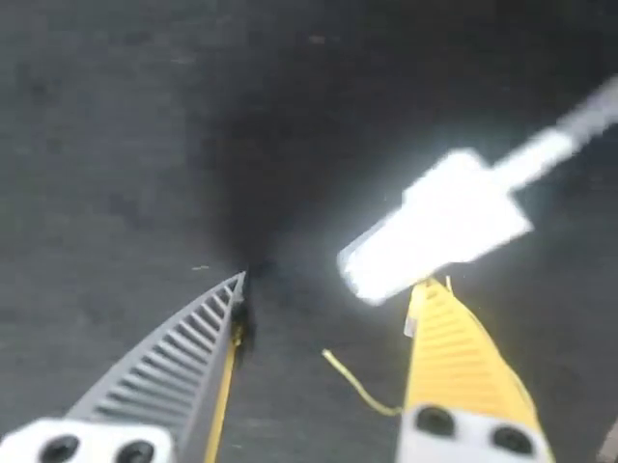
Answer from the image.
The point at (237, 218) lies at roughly 125 millimetres from the camera.
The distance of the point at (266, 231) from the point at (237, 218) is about 9 millimetres.
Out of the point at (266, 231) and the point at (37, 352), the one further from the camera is the point at (37, 352).
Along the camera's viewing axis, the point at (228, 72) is 109 millimetres out.
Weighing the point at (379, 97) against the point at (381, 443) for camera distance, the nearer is the point at (379, 97).
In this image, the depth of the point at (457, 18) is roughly 99 millimetres.
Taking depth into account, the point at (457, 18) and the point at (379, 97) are 24 millimetres apart.
